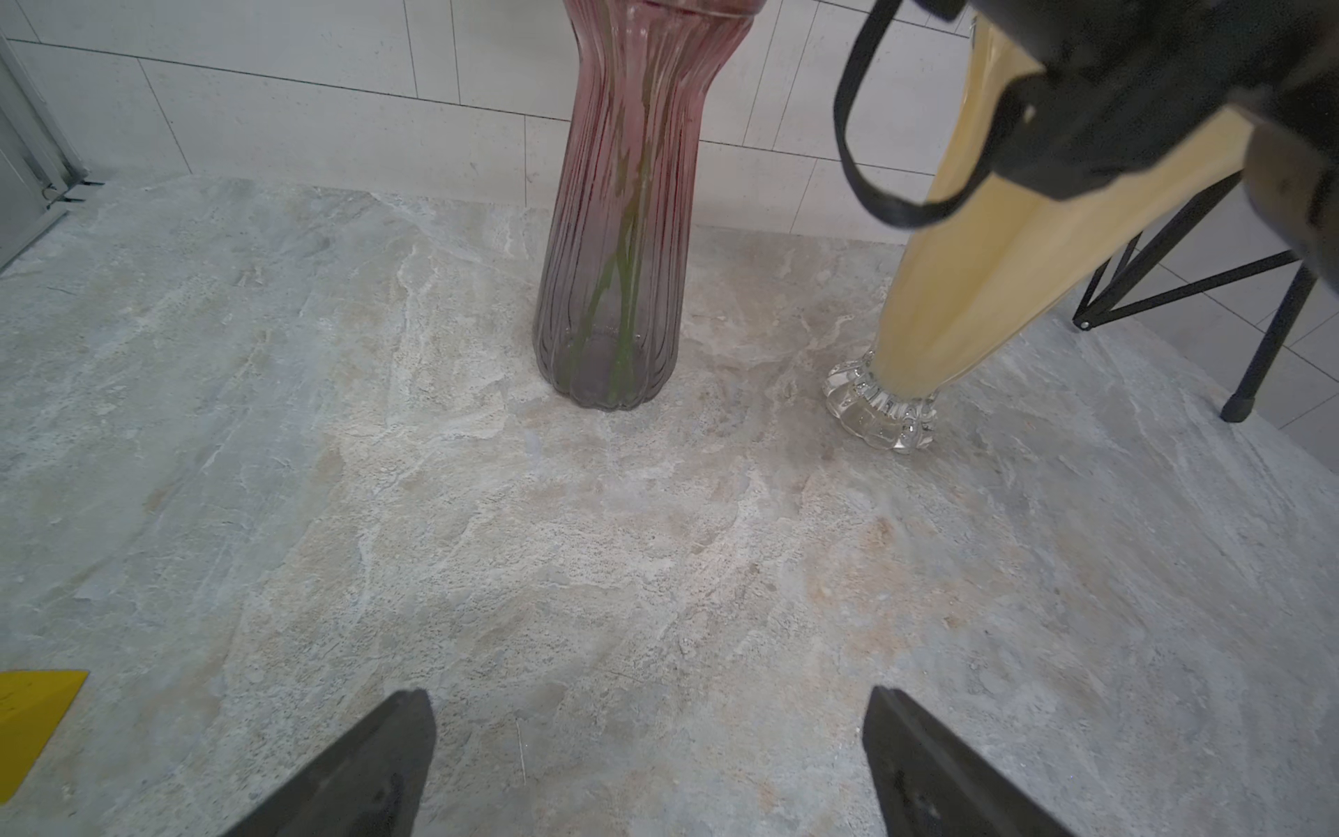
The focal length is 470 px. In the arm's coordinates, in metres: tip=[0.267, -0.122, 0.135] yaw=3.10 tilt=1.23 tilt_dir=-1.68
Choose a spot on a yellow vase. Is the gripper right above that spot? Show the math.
Yellow vase: at (987, 268)
Going straight down, the gripper lands at: (593, 800)
Offset right in the image ~ 0.188 m
Offset up in the image ~ 0.209 m
Image right, in the arm's axes = (cos(yaw), sin(yaw)) = (cos(3.10), sin(3.10)) = (-0.999, 0.042)
Image up, in the arm's axes = (-sin(yaw), cos(yaw)) = (-0.042, -0.999)
Move = offset right * image right + offset up * image up = 0.188 * (-0.999, 0.042) + 0.209 * (-0.042, -0.999) = (-0.197, -0.201) m
Goal = tip + move = (0.267, -0.122) + (-0.197, -0.201) = (0.070, -0.323) m
Distance to move = sqrt((-0.197)**2 + (-0.201)**2) = 0.281 m
Lined up (within 0.02 m)? 0.281 >= 0.02, so no
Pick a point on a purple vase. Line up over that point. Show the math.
Purple vase: at (653, 50)
Going straight down, the gripper lands at: (593, 800)
Offset right in the image ~ -0.010 m, after correcting for the viewing angle (in raw pixels, the point is right of the landing spot)
Offset up in the image ~ 0.218 m
Image right, in the arm's axes = (cos(yaw), sin(yaw)) = (cos(3.10), sin(3.10)) = (-0.999, 0.042)
Image up, in the arm's axes = (-sin(yaw), cos(yaw)) = (-0.042, -0.999)
Move = offset right * image right + offset up * image up = -0.010 * (-0.999, 0.042) + 0.218 * (-0.042, -0.999) = (0.001, -0.218) m
Goal = tip + move = (0.267, -0.122) + (0.001, -0.218) = (0.268, -0.340) m
Distance to move = sqrt(0.001**2 + (-0.218)**2) = 0.218 m
Lined up before the move (within 0.02 m)? 0.218 >= 0.02, so no
